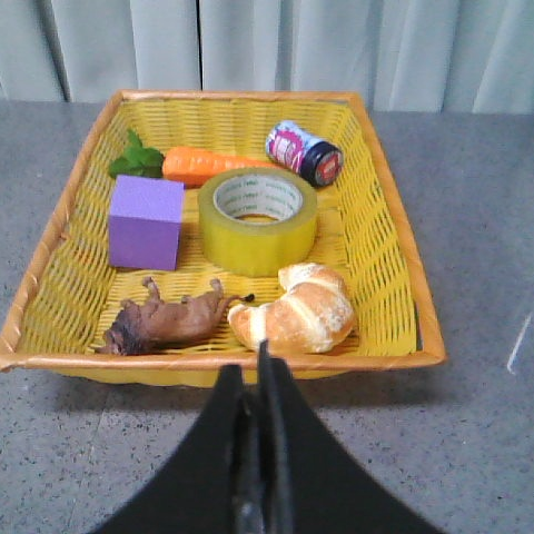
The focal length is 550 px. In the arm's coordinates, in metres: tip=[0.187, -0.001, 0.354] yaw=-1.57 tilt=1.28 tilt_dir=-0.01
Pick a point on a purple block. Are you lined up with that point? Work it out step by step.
Purple block: at (145, 206)
Spot straight below the gripper: below the picture
Gap right in the picture ≈ -0.090 m
Gap up in the picture ≈ 0.321 m
Picture right, in the arm's axes = (cos(yaw), sin(yaw)) = (cos(-1.57), sin(-1.57)) = (0.001, -1.000)
Picture up, in the arm's axes = (-sin(yaw), cos(yaw)) = (1.000, 0.001)
Move = gap right × picture right + gap up × picture up = -0.090 × (0.001, -1.000) + 0.321 × (1.000, 0.001) = (0.321, 0.090) m
Target = tip + move = (0.187, -0.001) + (0.321, 0.090) = (0.508, 0.089) m
Length of the move = √(0.321² + 0.090²) = 0.333 m
Lined up (within 0.02 m)? 0.333 ≥ 0.02, so no
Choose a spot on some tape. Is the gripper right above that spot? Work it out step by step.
Tape: at (249, 247)
Spot straight below the gripper: below the picture
Gap right in the picture ≈ -0.002 m
Gap up in the picture ≈ 0.300 m
Picture right, in the arm's axes = (cos(yaw), sin(yaw)) = (cos(-1.57), sin(-1.57)) = (0.001, -1.000)
Picture up, in the arm's axes = (-sin(yaw), cos(yaw)) = (1.000, 0.001)
Move = gap right × picture right + gap up × picture up = -0.002 × (0.001, -1.000) + 0.300 × (1.000, 0.001) = (0.300, 0.002) m
Target = tip + move = (0.187, -0.001) + (0.300, 0.002) = (0.487, 0.001) m
Length of the move = √(0.300² + 0.002²) = 0.300 m
Lined up (within 0.02 m)? 0.300 ≥ 0.02, so no
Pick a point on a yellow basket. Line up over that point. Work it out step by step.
Yellow basket: at (66, 303)
Spot straight below the gripper: below the picture
Gap right in the picture ≈ -0.143 m
Gap up in the picture ≈ 0.239 m
Picture right, in the arm's axes = (cos(yaw), sin(yaw)) = (cos(-1.57), sin(-1.57)) = (0.001, -1.000)
Picture up, in the arm's axes = (-sin(yaw), cos(yaw)) = (1.000, 0.001)
Move = gap right × picture right + gap up × picture up = -0.143 × (0.001, -1.000) + 0.239 × (1.000, 0.001) = (0.239, 0.143) m
Target = tip + move = (0.187, -0.001) + (0.239, 0.143) = (0.426, 0.142) m
Length of the move = √(0.239² + 0.143²) = 0.279 m
Lined up before the move (within 0.02 m)? 0.279 ≥ 0.02, so no
